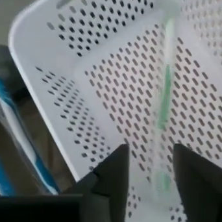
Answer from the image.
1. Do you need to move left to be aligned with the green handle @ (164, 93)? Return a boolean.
False
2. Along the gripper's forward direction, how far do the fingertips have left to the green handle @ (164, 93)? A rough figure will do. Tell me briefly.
The green handle @ (164, 93): 4 inches.
